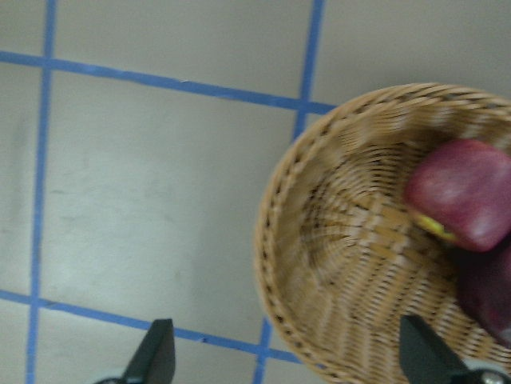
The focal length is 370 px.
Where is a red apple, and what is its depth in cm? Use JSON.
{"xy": [457, 196], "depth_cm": 25.4}
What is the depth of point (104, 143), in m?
0.348
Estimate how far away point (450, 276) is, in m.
0.325
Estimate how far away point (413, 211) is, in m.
0.287
